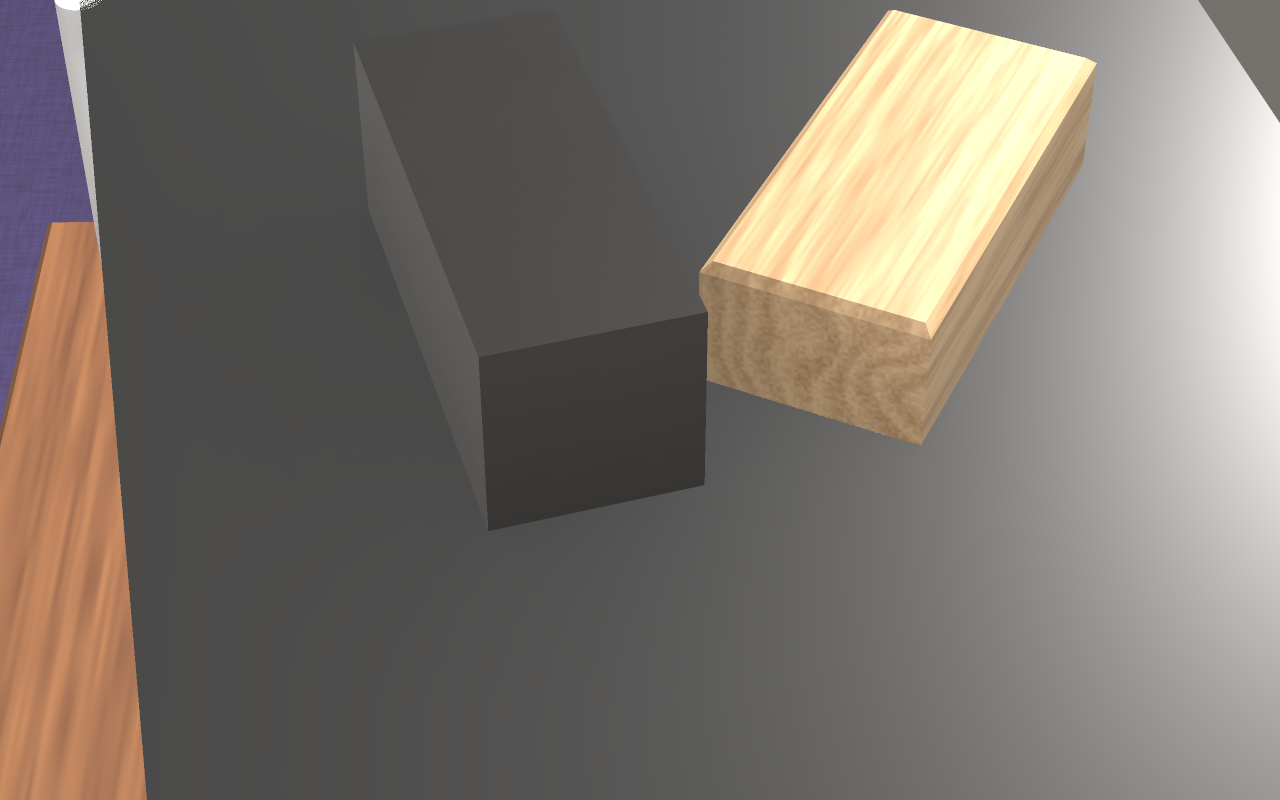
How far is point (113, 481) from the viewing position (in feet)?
2.53

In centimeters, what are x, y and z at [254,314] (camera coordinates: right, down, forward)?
(-5.8, -1.3, 39.4)

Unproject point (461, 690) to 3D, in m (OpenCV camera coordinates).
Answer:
(-0.023, 0.038, 0.337)

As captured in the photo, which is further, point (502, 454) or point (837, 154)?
point (837, 154)

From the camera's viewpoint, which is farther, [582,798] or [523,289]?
[523,289]

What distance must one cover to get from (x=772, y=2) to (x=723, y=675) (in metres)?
0.16

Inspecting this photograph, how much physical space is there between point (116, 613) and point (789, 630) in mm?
422

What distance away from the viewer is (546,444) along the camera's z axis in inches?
13.85

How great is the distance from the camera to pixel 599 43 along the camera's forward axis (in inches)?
17.65

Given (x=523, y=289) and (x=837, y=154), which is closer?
(x=523, y=289)

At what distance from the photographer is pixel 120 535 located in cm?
75.5

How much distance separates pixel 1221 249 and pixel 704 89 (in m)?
0.09

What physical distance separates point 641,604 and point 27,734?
0.39 m

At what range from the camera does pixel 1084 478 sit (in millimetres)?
367

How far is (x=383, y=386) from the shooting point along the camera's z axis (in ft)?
1.25

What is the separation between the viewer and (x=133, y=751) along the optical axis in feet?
2.28

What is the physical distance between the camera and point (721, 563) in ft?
1.16

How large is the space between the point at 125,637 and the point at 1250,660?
1.459ft

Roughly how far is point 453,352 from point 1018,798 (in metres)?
0.10

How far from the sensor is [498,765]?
328mm

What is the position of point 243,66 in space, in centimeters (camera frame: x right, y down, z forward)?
(-6.7, -5.7, 44.3)

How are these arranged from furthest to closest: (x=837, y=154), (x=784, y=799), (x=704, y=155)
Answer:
(x=704, y=155) > (x=837, y=154) > (x=784, y=799)

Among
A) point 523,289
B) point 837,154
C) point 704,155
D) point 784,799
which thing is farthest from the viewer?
point 704,155
